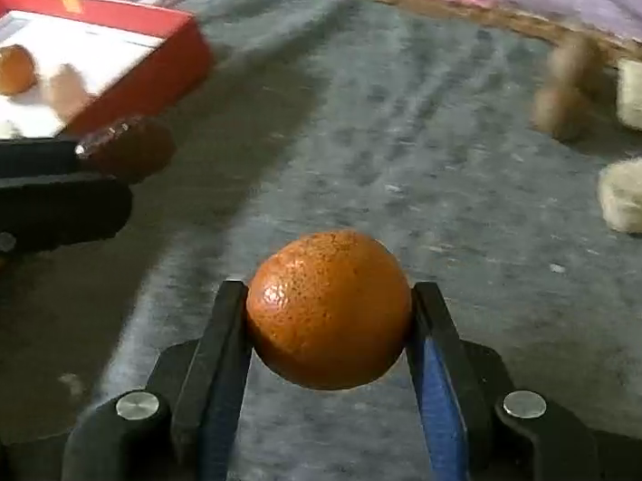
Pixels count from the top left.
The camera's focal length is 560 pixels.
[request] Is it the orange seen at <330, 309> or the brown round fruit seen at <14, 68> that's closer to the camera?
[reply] The orange
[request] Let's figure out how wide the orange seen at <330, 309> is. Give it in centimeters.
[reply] Approximately 3.2 cm
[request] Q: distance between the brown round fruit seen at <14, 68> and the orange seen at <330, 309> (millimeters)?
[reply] Approximately 272 mm
